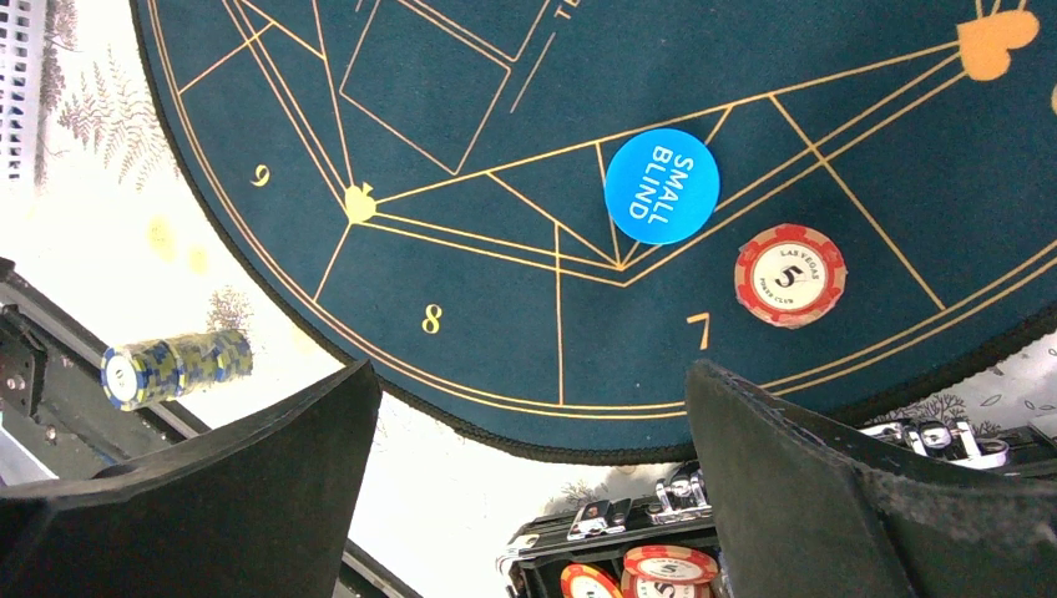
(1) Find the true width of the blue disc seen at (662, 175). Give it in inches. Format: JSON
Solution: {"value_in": 1.9}
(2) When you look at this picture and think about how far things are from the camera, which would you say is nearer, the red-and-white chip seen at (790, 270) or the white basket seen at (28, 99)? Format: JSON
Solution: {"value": "red-and-white chip"}
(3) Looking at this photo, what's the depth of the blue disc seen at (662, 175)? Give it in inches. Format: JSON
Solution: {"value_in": 9.3}
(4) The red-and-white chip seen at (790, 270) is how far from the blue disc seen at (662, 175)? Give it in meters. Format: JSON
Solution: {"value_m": 0.067}
